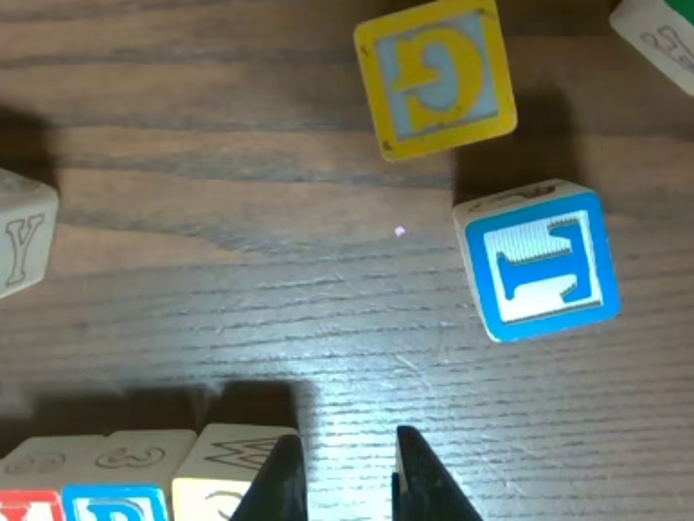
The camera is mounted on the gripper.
Operator: in the photo, does the blue cube near x=529, y=229 have to go down or up to get to the yellow-faced cube near x=430, y=49?
Robot: up
Operator: Does the yellow-faced cube near x=430, y=49 measure less than 4.6 cm in width? Reply YES or NO.
Robot: YES
Operator: right or left: to end up in the horizontal centre of the frame, which way does the blue cube near x=529, y=229 move?
Robot: left
